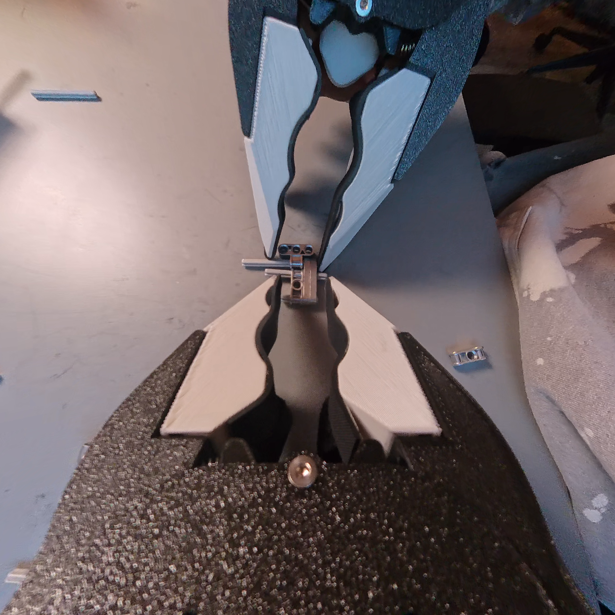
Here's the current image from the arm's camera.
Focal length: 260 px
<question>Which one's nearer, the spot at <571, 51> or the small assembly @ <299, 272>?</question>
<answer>The small assembly @ <299, 272></answer>
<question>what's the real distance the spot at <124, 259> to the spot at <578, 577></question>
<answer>31.5 cm</answer>
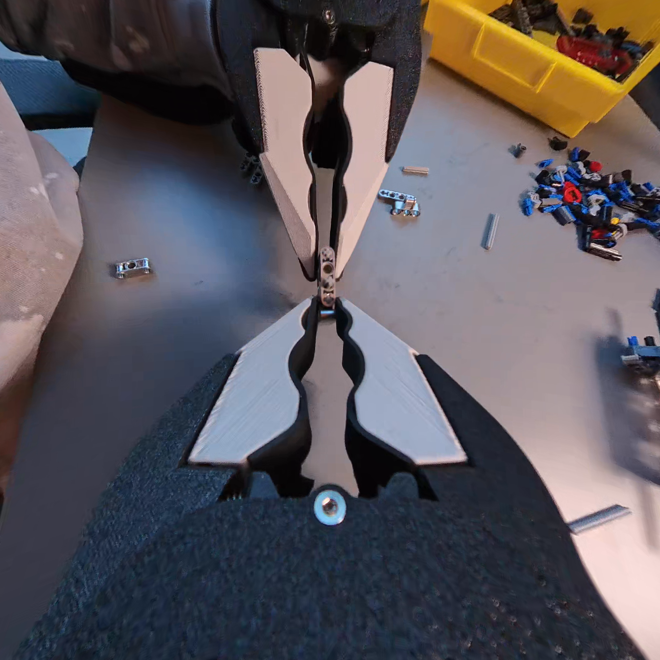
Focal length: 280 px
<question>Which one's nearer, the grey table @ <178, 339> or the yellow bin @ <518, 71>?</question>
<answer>The grey table</answer>
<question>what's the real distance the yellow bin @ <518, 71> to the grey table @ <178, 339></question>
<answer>39.0 cm</answer>
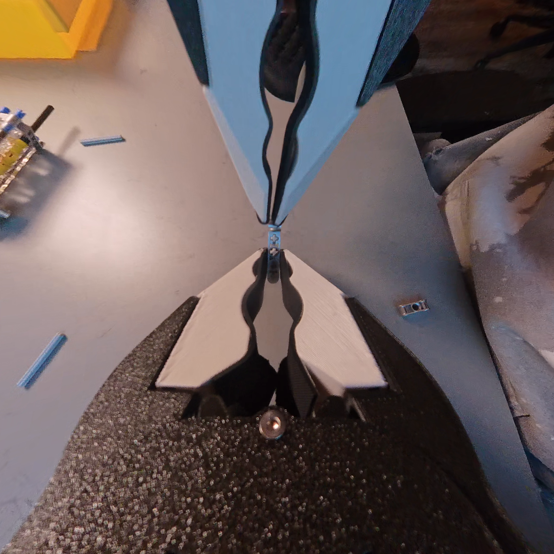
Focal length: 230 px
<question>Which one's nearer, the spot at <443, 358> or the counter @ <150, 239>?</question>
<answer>The spot at <443, 358></answer>
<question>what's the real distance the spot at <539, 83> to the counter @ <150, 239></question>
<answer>203.9 cm</answer>
